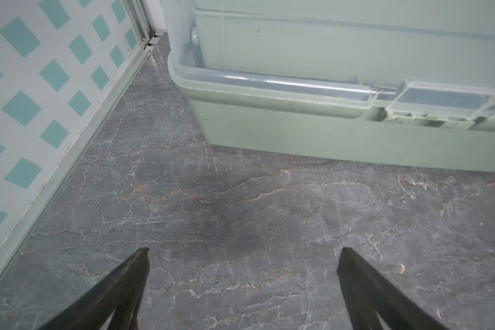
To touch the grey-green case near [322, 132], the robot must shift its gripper 8.1 centimetres right, 2.1 centimetres up and 11.8 centimetres forward.
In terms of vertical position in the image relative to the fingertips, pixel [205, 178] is further up.
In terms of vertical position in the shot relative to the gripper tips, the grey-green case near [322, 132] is further up.
